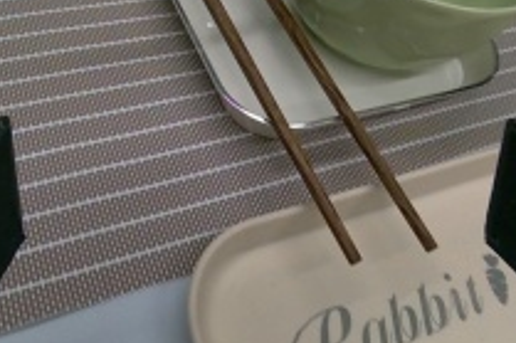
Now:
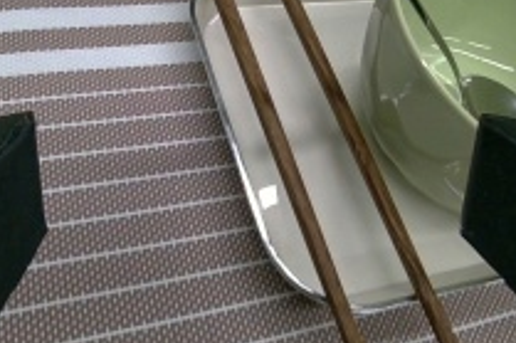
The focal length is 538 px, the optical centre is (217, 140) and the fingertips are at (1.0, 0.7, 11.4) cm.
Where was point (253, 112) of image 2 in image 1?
[202, 3]
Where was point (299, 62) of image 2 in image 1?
out of view
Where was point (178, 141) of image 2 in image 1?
[146, 37]
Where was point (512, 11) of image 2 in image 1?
out of view
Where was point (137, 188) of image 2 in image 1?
[116, 70]
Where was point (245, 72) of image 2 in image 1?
out of view
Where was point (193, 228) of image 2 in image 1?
[164, 94]
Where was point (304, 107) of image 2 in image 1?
[246, 4]
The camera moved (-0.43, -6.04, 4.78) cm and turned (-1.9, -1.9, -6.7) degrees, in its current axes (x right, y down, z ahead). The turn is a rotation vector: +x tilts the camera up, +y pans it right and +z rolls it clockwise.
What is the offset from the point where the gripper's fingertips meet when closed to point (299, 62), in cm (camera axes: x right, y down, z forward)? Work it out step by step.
In image 1: out of view, so can't triangulate
Depth: about 23.3 cm
Right of the camera = (x - centre x) * depth / focal length = (299 - 217) * 23.3 / 538 = 3.6 cm
Down from the camera = (y - centre y) * depth / focal length = (62 - 140) * 23.3 / 538 = -3.4 cm
Offset = (right, down, depth) - fingertips = (3.6, -3.4, 23.3) - (1.0, 0.7, 11.4) = (2.6, -4.1, 11.9) cm
Between the fingers? no
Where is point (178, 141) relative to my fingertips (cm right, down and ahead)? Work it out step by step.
In image 1: (146, 37)
Lens distortion: small
Without the rotation = (146, 37) rotated by (1.9, 1.9, 6.7) degrees = (177, 12)
Parallax in y = 12 - 141 = -129 px
Pixels from centre = 12 - 140 = -128 px
Depth = (focal length * move down - pixels from centre * move ahead) / parallax = (538 * (-6.04) - (-128) * 4.78) / (-129) = (-3249.52 - (-611.84)) / (-129) = -2637.68 / (-129) = 20.4 cm
Right of the camera = (x - centre x) * depth / focal length = (178 - 217) * 20.4 / 538 = -1.5 cm
Down from the camera = (y - centre y) * depth / focal length = (141 - 140) * 20.4 / 538 = 0.0 cm
Offset = (right, down, depth) - fingertips = (-1.5, 0.0, 20.4) - (1.0, 0.7, 11.4) = (-2.5, -0.7, 9.0) cm
Between the fingers? no
